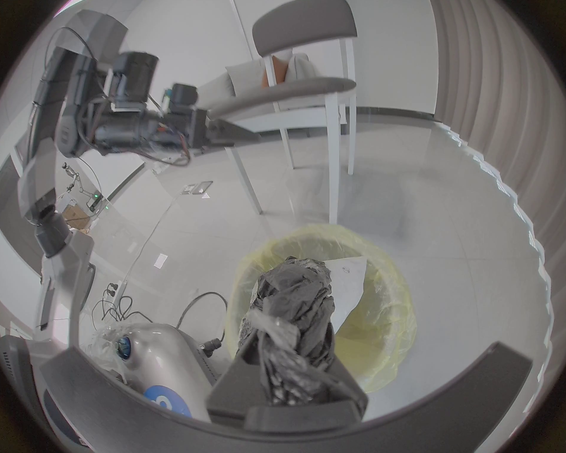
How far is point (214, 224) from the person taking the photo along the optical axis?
1.910 feet

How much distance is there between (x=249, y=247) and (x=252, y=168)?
0.433 metres

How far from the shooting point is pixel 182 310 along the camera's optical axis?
41.3 cm

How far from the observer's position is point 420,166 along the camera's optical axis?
50.2 cm

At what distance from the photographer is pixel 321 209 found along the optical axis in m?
0.507

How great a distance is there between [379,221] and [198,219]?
2.292ft

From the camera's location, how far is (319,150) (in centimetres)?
69.1

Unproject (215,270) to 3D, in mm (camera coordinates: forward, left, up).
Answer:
(463, 219, -143)

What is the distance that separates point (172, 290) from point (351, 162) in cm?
84.6

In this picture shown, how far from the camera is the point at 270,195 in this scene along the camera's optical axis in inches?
23.58

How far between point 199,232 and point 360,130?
97.8cm

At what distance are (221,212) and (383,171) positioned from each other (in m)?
0.686

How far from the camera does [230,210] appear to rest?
60.6cm

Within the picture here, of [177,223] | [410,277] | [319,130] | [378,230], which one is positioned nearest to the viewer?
[410,277]

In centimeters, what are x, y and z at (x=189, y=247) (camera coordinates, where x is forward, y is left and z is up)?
(55.2, 37.5, -8.3)

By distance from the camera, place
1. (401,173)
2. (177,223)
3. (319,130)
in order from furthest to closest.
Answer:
(319,130), (177,223), (401,173)

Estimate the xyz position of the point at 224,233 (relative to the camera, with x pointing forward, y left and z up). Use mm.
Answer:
(541, 214, -27)

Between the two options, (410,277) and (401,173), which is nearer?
(410,277)

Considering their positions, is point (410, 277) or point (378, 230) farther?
point (378, 230)

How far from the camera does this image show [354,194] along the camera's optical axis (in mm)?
506

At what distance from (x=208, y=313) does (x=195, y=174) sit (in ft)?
2.749

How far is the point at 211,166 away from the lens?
865 mm

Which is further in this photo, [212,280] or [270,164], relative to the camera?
[270,164]
